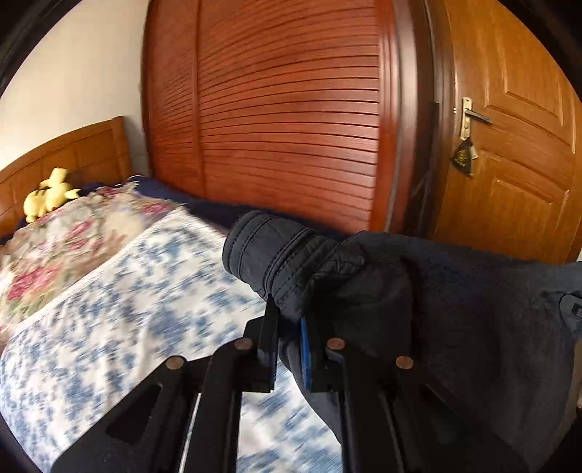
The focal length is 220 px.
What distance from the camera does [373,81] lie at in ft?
1.03

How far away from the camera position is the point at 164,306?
0.34m

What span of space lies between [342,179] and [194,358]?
0.43 m

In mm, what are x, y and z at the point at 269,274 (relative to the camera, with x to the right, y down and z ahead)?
(-10, 17, 115)

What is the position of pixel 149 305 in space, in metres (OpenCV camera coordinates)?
(-0.256, 0.117, 0.341)

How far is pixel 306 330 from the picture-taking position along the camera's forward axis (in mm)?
87

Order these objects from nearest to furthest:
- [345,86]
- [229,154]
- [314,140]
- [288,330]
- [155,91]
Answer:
[288,330]
[345,86]
[314,140]
[229,154]
[155,91]

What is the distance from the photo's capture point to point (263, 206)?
656mm

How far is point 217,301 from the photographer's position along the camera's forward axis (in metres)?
0.34

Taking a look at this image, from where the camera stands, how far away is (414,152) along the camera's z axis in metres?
0.33

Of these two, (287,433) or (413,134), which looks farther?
(413,134)

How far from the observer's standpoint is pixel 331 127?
0.42m

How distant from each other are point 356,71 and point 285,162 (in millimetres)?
283

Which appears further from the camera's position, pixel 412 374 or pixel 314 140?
pixel 314 140

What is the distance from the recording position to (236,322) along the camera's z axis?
1.017ft

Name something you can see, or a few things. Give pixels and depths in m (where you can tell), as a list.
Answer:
- blue-and-white floral cover (120, 320): 0.305 m
- wooden headboard (66, 152)
- slatted wooden wardrobe (291, 119): 0.468 m
- door (509, 145)
- yellow plush toy (48, 193)
- large dark navy jacket (454, 308)

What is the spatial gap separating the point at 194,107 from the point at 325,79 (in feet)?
1.83

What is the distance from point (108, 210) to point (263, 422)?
1.07 meters
